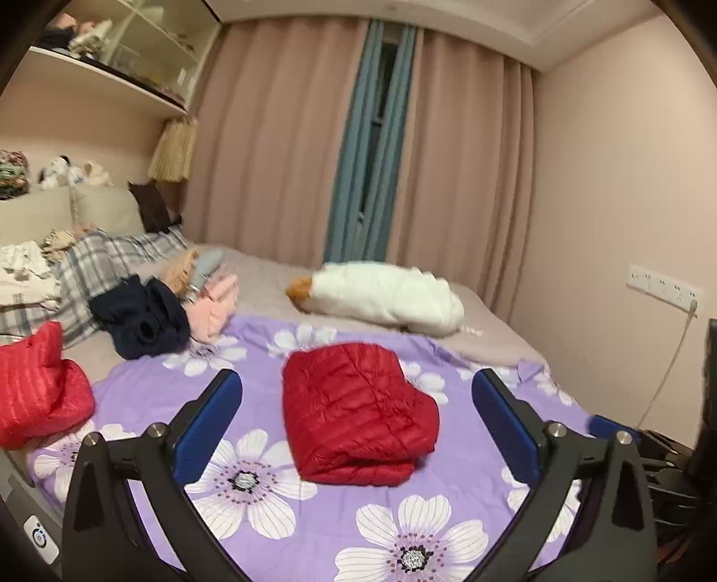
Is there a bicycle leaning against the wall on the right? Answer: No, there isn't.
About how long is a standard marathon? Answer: A standard marathon is about 42.2 kilometres long.
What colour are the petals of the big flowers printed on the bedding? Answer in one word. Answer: White
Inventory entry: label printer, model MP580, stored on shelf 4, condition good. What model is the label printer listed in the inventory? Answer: MP580
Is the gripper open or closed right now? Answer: The gripper is open.
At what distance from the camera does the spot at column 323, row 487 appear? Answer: Looks like 0.353 m.
